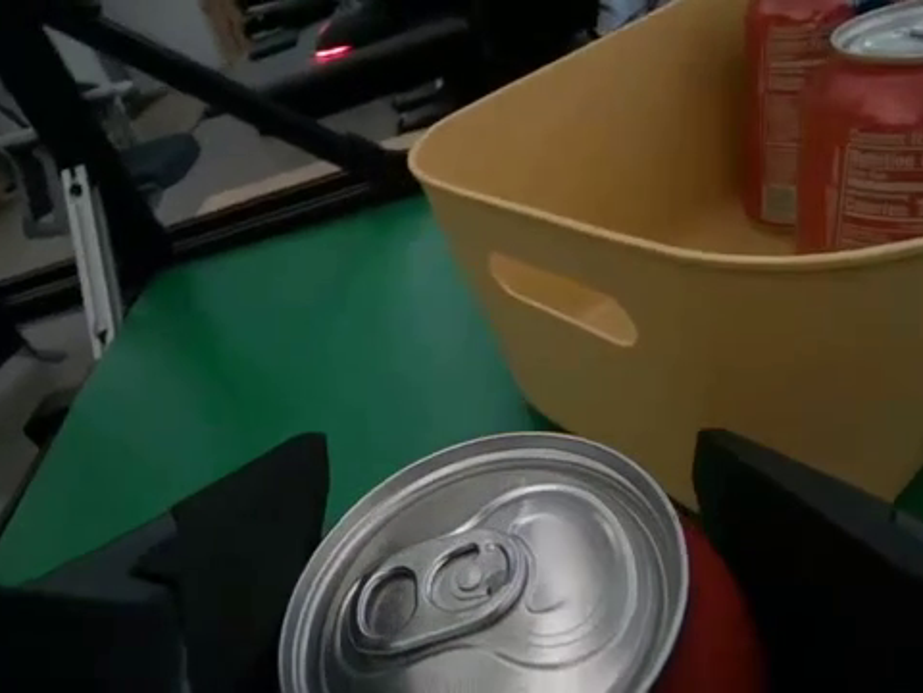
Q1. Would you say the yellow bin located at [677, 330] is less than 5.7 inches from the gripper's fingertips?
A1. yes

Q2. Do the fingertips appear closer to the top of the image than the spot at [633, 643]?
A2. Yes.

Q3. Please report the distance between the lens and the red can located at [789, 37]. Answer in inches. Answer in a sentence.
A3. In this image, the depth of the red can located at [789, 37] is roughly 10.4 inches.

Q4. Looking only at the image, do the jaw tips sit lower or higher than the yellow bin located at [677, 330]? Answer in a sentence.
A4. In the image, the jaw tips appear lower than the yellow bin located at [677, 330].

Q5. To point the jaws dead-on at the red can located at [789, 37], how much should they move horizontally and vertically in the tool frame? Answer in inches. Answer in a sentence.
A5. In the wrist camera view, aligning the jaws with the red can located at [789, 37] takes a move of 5.5 inches right and 3.5 inches up.

